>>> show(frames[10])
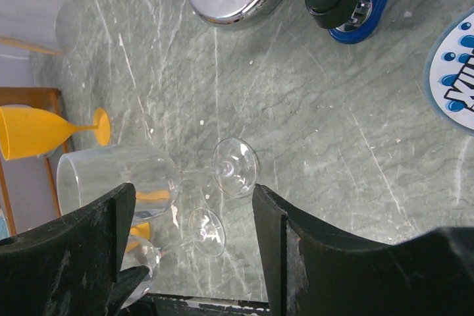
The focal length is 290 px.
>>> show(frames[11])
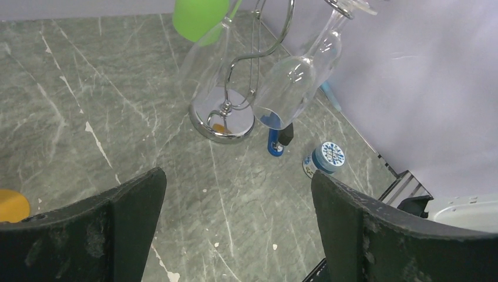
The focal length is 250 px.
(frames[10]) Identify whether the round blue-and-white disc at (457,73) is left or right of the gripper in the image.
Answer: right
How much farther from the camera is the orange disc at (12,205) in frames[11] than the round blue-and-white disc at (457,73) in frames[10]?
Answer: 20.6 centimeters
